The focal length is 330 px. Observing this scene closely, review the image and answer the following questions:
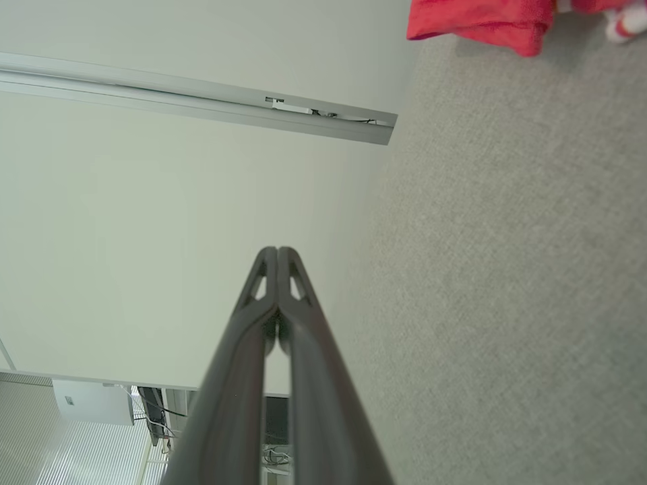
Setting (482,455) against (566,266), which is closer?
(566,266)

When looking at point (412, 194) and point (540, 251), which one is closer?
point (540, 251)

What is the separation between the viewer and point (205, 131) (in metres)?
0.629

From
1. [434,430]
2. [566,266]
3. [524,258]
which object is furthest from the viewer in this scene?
[434,430]

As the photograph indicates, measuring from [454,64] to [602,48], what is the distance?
0.124m

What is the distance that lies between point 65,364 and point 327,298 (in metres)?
0.931

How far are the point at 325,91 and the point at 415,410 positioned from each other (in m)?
0.551

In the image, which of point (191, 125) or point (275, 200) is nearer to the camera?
point (191, 125)

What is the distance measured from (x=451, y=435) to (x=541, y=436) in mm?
64

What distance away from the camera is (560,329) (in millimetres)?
150

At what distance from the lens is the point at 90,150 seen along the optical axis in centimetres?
62.6

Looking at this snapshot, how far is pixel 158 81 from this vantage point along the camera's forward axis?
1.866 feet

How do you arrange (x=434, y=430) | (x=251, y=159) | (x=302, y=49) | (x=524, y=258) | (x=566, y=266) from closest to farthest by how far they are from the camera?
(x=566, y=266) < (x=524, y=258) < (x=434, y=430) < (x=302, y=49) < (x=251, y=159)

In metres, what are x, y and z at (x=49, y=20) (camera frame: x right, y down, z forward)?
(-0.468, -0.384, 0.491)

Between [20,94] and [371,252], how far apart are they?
0.717 m

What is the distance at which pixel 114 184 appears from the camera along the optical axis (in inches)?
26.50

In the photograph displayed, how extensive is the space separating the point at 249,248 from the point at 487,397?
2.224 feet

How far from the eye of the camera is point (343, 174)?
2.356 feet

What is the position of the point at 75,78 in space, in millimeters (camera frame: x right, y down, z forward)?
(-463, -309, 552)

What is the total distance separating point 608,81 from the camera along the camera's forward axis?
140 millimetres

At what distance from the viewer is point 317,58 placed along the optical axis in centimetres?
57.8

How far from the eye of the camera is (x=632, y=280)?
126mm

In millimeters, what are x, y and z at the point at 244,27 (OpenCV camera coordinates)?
(-133, -364, 536)
